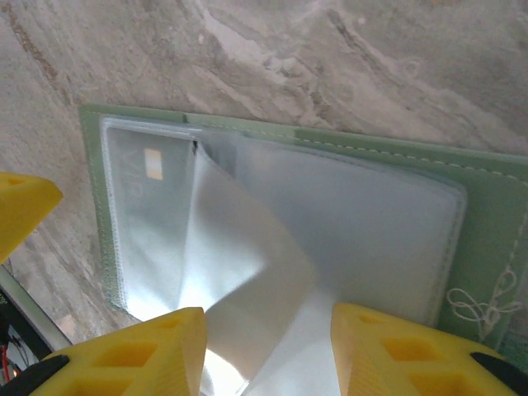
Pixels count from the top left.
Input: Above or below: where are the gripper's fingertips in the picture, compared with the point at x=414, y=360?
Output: Above.
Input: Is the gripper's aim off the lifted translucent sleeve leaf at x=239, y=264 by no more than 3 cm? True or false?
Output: True.
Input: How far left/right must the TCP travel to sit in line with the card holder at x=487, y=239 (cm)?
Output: Right 5.1 cm.
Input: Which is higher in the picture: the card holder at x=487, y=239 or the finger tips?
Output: The card holder at x=487, y=239.
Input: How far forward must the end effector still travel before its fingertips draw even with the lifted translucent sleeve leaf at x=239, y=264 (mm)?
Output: 16 mm.
